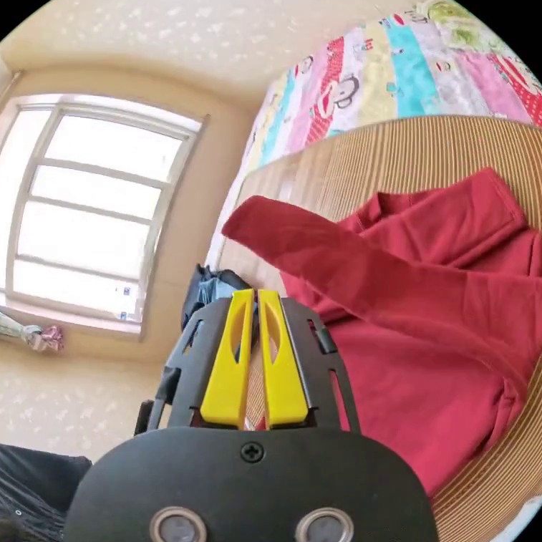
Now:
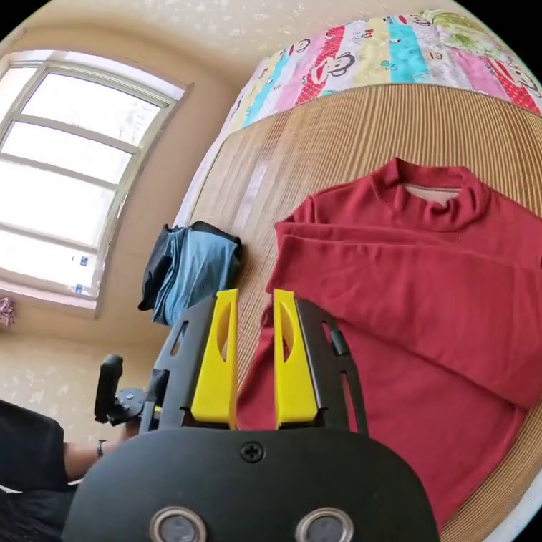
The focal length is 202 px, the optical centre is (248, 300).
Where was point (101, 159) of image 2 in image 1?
[132, 196]
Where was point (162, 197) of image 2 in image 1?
[195, 229]
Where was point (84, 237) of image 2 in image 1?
[124, 269]
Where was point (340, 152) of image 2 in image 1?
[346, 212]
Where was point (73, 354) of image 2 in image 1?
[119, 373]
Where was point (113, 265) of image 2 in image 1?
[154, 293]
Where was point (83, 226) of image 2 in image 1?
[122, 259]
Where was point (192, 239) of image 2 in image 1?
[220, 291]
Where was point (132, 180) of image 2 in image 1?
[165, 215]
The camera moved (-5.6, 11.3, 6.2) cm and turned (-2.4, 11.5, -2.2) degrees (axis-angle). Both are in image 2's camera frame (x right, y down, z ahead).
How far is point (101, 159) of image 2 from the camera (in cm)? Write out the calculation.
Same point in image 1: (132, 196)
Lens distortion: too large to triangulate
Depth by eye ≈ 99.6 cm
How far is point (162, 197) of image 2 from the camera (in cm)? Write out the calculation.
Same point in image 1: (195, 229)
Lens distortion: too large to triangulate
Depth by eye ≈ 126.2 cm
